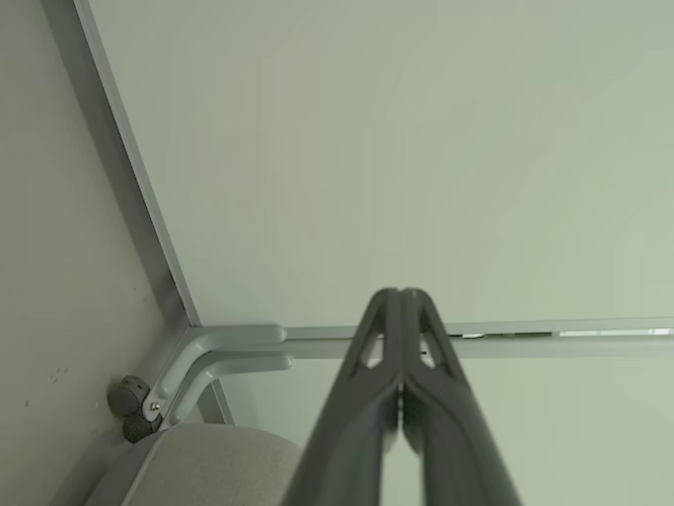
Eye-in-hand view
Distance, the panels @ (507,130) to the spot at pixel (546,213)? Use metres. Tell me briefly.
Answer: The distance is about 0.151 metres.
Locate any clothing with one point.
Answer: This photo doesn't show any clothing.
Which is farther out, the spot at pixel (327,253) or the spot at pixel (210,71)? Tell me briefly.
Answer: The spot at pixel (327,253), it's more distant.
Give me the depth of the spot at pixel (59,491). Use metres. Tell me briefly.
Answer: Maybe 0.690 metres.
